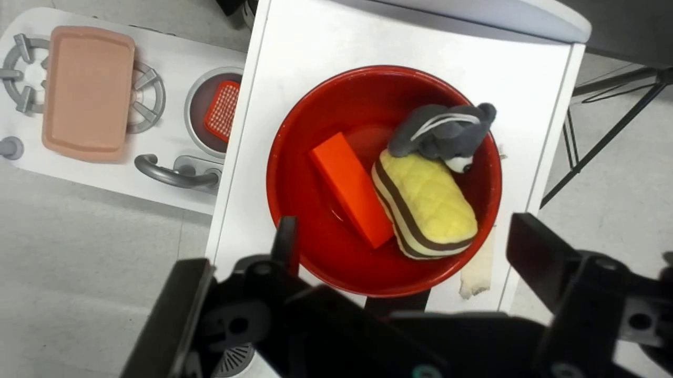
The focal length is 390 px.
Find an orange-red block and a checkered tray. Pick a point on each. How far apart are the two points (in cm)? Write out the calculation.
Orange-red block: at (351, 189), depth ≈ 29.9 cm
Checkered tray: at (223, 110), depth ≈ 73.0 cm
Gap in the image plane ≈ 26.9 cm
Depth gap = 73.0 - 29.9 = 43.1 cm
Distance = sqrt(gap in the image plane^2 + depth gap^2) = sqrt(26.9^2 + 43.1^2) = 50.8 cm
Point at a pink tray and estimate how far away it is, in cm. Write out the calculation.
Location: (89, 94)
Edge pixels: (79, 159), (98, 28)
Apparent span = sqrt((98 - 79)^2 + (159 - 28)^2) = 132 px
Physical span ≈ 23.2 cm
Distance from the camera = focal length * physical span / apparent span = 390 * 23.2 / 132 = 68.5 cm
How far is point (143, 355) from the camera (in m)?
0.084
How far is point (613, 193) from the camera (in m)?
1.181
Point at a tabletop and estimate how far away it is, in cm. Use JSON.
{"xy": [176, 73], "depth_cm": 70.2}
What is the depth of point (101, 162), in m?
0.709
